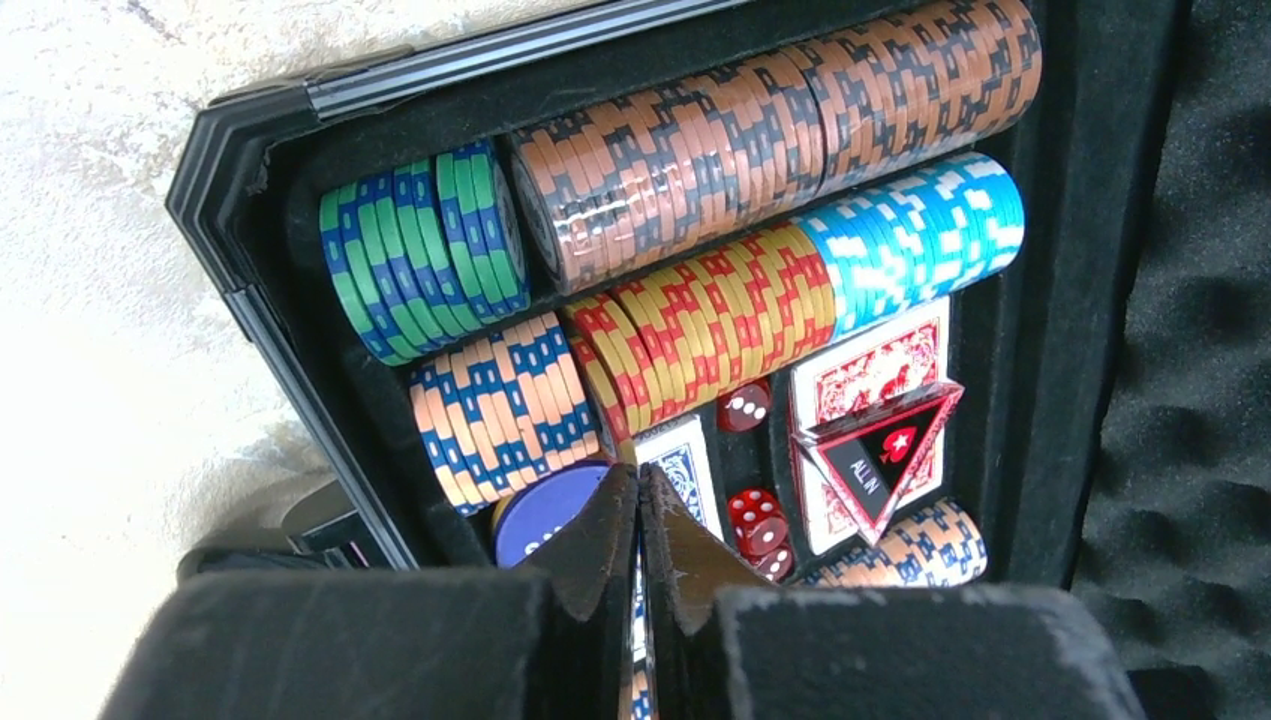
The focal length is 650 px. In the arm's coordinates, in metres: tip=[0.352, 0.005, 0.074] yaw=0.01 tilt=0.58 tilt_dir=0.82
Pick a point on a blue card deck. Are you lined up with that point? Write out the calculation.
Blue card deck: at (693, 470)
Where the gripper would land: (612, 450)
Offset right in the picture ≈ 0.036 m
Offset up in the picture ≈ -0.028 m
Picture right, in the arm's axes = (cos(yaw), sin(yaw)) = (cos(0.01), sin(0.01)) = (1.000, 0.010)
Picture up, in the arm's axes = (-sin(yaw), cos(yaw)) = (-0.010, 1.000)
Move = offset right * picture right + offset up * picture up = 0.036 * (1.000, 0.010) + (-0.028) * (-0.010, 1.000) = (0.036, -0.028) m
Goal = tip + move = (0.352, 0.005) + (0.036, -0.028) = (0.388, -0.023) m
Length of the move = sqrt(0.036^2 + (-0.028)^2) = 0.046 m
Lined up (within 0.02 m)? 0.046 >= 0.02, so no
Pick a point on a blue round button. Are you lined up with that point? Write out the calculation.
Blue round button: at (543, 510)
Where the gripper would land: (612, 450)
Offset right in the picture ≈ -0.015 m
Offset up in the picture ≈ -0.023 m
Picture right, in the arm's axes = (cos(yaw), sin(yaw)) = (cos(0.01), sin(0.01)) = (1.000, 0.010)
Picture up, in the arm's axes = (-sin(yaw), cos(yaw)) = (-0.010, 1.000)
Move = offset right * picture right + offset up * picture up = -0.015 * (1.000, 0.010) + (-0.023) * (-0.010, 1.000) = (-0.015, -0.023) m
Goal = tip + move = (0.352, 0.005) + (-0.015, -0.023) = (0.337, -0.018) m
Length of the move = sqrt((-0.015)^2 + (-0.023)^2) = 0.027 m
Lined up (within 0.02 m)? 0.027 >= 0.02, so no
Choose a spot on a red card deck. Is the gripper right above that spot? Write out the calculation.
Red card deck: at (862, 369)
Where the gripper would land: (612, 450)
Offset right in the picture ≈ 0.100 m
Offset up in the picture ≈ -0.005 m (measured in the arm's xy plane; from this camera angle, the point appears above the landing spot)
Picture right, in the arm's axes = (cos(yaw), sin(yaw)) = (cos(0.01), sin(0.01)) = (1.000, 0.010)
Picture up, in the arm's axes = (-sin(yaw), cos(yaw)) = (-0.010, 1.000)
Move = offset right * picture right + offset up * picture up = 0.100 * (1.000, 0.010) + (-0.005) * (-0.010, 1.000) = (0.100, -0.004) m
Goal = tip + move = (0.352, 0.005) + (0.100, -0.004) = (0.452, 0.001) m
Length of the move = sqrt(0.100^2 + (-0.004)^2) = 0.100 m
Lined up (within 0.02 m)? 0.100 >= 0.02, so no
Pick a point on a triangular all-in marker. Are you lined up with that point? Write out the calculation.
Triangular all-in marker: at (880, 449)
Where the gripper would land: (612, 450)
Offset right in the picture ≈ 0.108 m
Offset up in the picture ≈ -0.034 m
Picture right, in the arm's axes = (cos(yaw), sin(yaw)) = (cos(0.01), sin(0.01)) = (1.000, 0.010)
Picture up, in the arm's axes = (-sin(yaw), cos(yaw)) = (-0.010, 1.000)
Move = offset right * picture right + offset up * picture up = 0.108 * (1.000, 0.010) + (-0.034) * (-0.010, 1.000) = (0.108, -0.033) m
Goal = tip + move = (0.352, 0.005) + (0.108, -0.033) = (0.460, -0.028) m
Length of the move = sqrt(0.108^2 + (-0.033)^2) = 0.113 m
Lined up (within 0.02 m)? 0.113 >= 0.02, so no
